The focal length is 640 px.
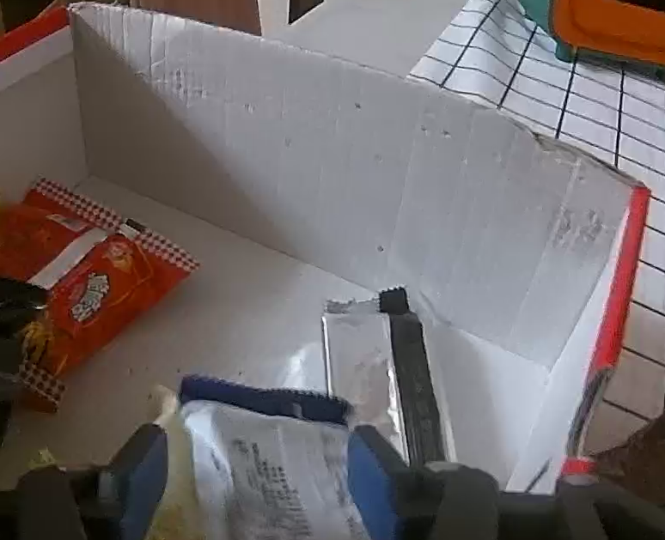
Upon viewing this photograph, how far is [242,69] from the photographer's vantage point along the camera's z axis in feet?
0.871

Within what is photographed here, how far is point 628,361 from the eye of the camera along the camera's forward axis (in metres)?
0.293

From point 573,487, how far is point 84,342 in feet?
0.680

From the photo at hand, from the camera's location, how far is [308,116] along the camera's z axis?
265mm

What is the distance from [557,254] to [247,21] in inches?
20.21

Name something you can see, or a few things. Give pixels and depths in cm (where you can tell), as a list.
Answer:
- silver packet (358,358): 25.2 cm
- brown packet (658,463): 22.0 cm
- red packet (100,282): 25.3 cm
- white packet (281,495)
- open white cardboard box (316,68): 25.0 cm
- cream packet (161,530)

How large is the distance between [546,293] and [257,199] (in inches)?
5.52

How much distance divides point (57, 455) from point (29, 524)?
0.568 ft

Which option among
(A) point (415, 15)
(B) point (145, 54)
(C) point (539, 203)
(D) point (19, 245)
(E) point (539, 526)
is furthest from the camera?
(A) point (415, 15)

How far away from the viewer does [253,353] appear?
0.273 m

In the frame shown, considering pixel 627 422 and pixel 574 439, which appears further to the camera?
pixel 627 422

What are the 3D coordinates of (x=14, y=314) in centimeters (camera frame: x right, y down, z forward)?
(-10.3, 1.4, 19.0)

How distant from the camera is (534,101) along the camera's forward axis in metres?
0.468

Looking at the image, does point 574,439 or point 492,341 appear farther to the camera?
point 492,341

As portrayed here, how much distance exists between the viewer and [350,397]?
238mm

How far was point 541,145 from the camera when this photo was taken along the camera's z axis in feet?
0.726

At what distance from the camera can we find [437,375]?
24.9 cm

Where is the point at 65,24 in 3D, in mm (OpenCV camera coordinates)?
(-130, -124, 282)
